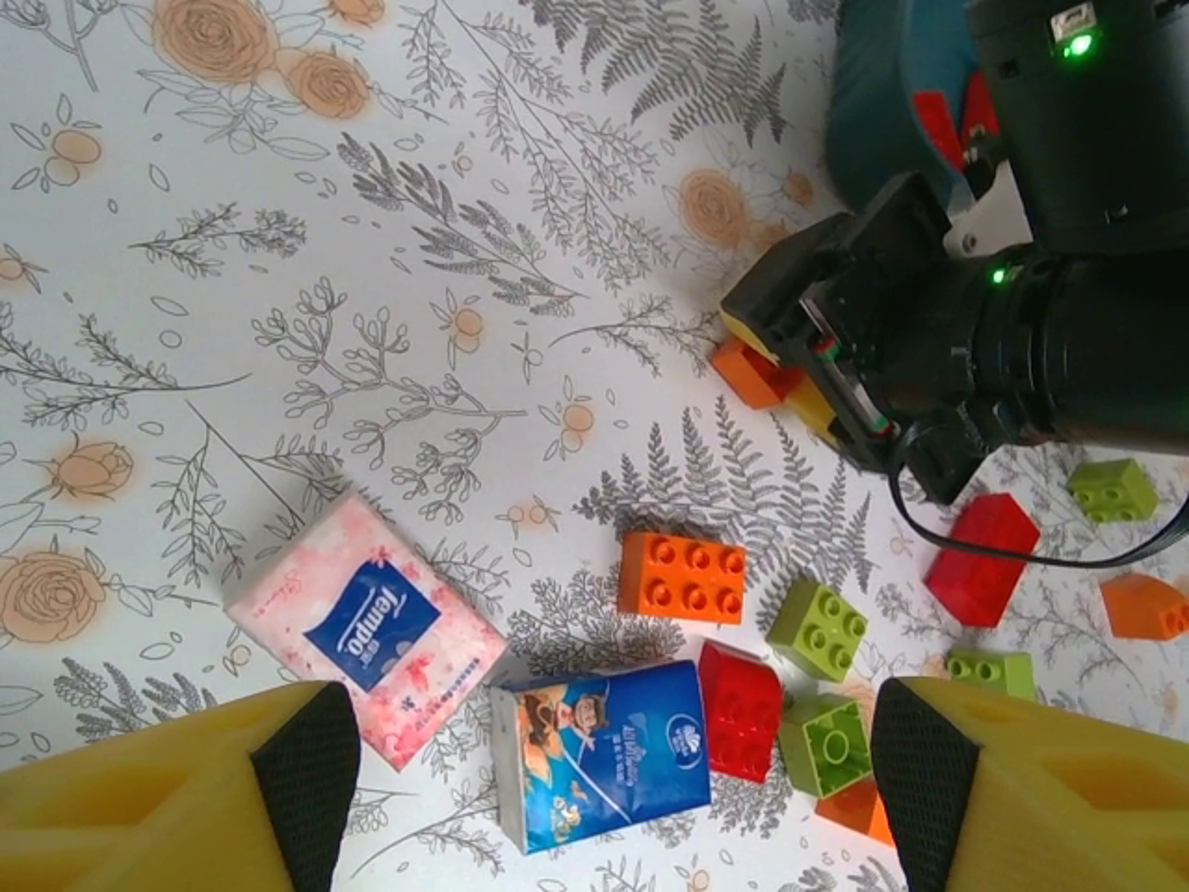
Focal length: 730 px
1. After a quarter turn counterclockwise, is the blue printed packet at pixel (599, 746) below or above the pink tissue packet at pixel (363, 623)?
Above.
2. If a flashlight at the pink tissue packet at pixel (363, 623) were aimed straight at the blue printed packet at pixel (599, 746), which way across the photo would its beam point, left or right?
Right.
